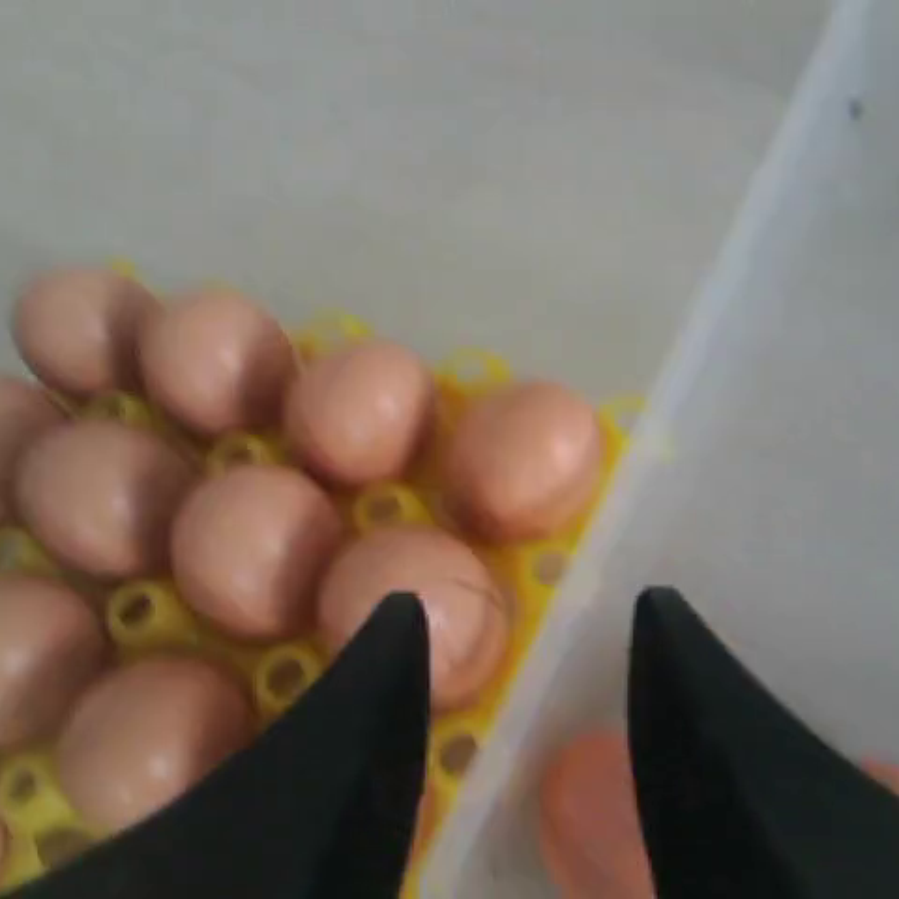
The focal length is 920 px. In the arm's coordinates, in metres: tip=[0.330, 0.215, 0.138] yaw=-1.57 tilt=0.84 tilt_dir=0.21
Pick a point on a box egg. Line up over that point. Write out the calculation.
Box egg: at (589, 825)
Spot straight below the gripper: (617, 749)
Offset right in the picture: about -0.006 m
Offset up in the picture: about -0.016 m
Picture right, in the arm's axes = (cos(yaw), sin(yaw)) = (cos(-1.57), sin(-1.57)) = (0.001, -1.000)
Picture up, in the arm's axes = (-sin(yaw), cos(yaw)) = (1.000, 0.001)
Move = offset right * picture right + offset up * picture up = -0.006 * (0.001, -1.000) + (-0.016) * (1.000, 0.001) = (-0.016, 0.006) m
Goal = tip + move = (0.330, 0.215) + (-0.016, 0.006) = (0.314, 0.221) m
Distance to move = sqrt((-0.016)^2 + 0.006^2) = 0.017 m
Lined up before moving (within 0.02 m)? 0.017 < 0.02, so yes
